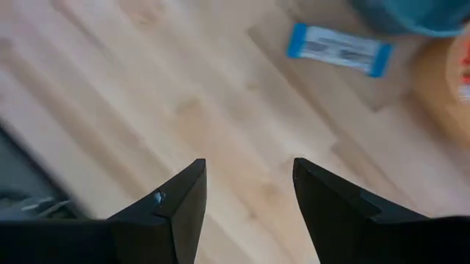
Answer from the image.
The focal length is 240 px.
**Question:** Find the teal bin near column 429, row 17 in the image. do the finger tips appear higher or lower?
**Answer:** In the image, the finger tips appear lower than the teal bin near column 429, row 17.

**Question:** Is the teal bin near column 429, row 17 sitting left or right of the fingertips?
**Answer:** To bring the tool in line with the teal bin near column 429, row 17, nudge it right.

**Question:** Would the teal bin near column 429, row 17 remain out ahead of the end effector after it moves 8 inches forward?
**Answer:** nope

